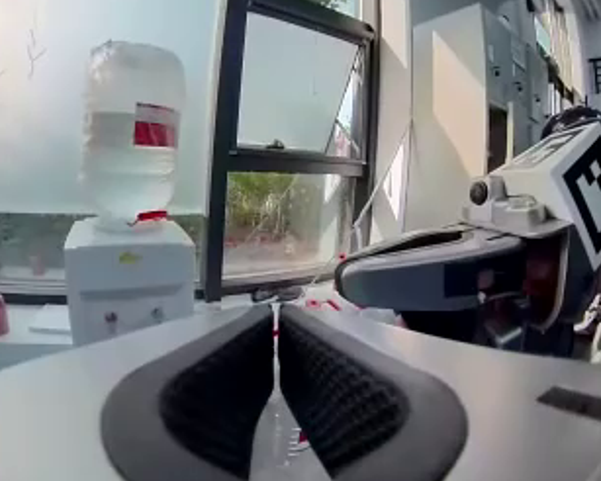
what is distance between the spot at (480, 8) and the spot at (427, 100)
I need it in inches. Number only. 20.8
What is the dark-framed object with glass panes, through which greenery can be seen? A window
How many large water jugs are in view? One
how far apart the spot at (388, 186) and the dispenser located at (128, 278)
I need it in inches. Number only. 56.8
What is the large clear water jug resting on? A white water dispenser
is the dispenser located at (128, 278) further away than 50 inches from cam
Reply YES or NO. NO
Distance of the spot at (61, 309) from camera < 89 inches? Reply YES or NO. YES
